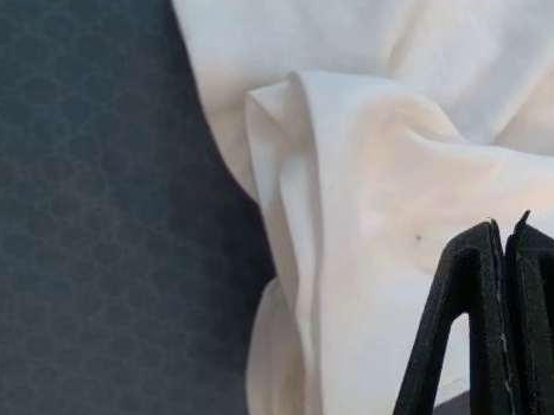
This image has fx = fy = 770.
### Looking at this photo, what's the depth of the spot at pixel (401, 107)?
Along the camera's viewing axis, the spot at pixel (401, 107) is 18.9 centimeters out.

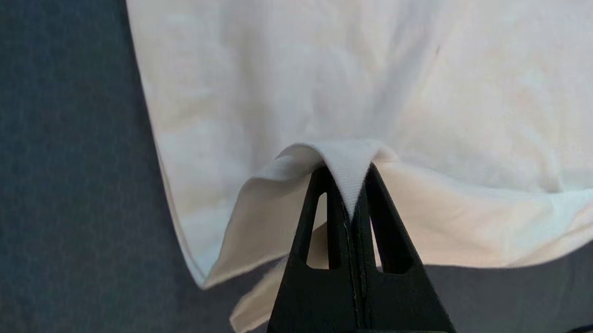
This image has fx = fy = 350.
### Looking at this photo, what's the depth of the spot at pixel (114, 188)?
Along the camera's viewing axis, the spot at pixel (114, 188) is 15.6 centimeters out.

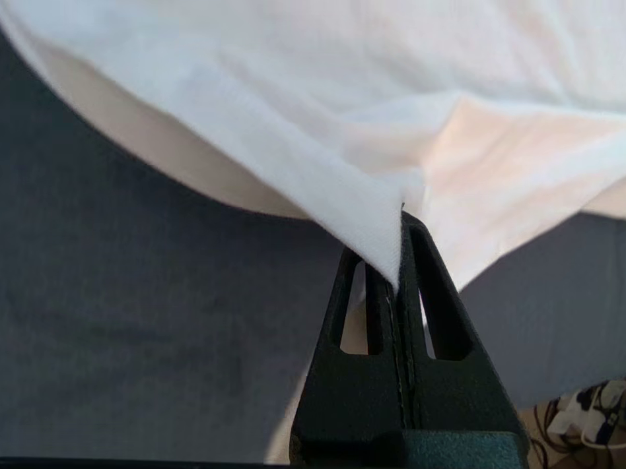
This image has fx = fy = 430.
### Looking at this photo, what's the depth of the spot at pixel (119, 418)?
Along the camera's viewing axis, the spot at pixel (119, 418) is 19.2 centimeters out.

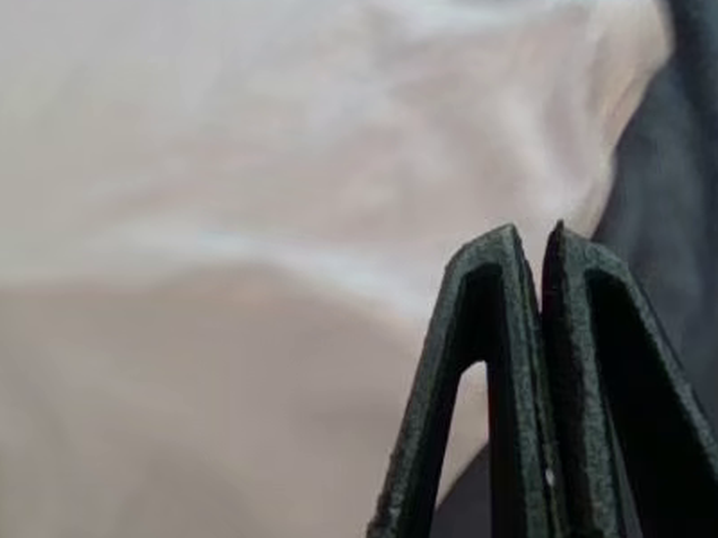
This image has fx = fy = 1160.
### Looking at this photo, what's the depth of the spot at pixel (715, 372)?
Along the camera's viewing axis, the spot at pixel (715, 372) is 31.1 centimeters out.

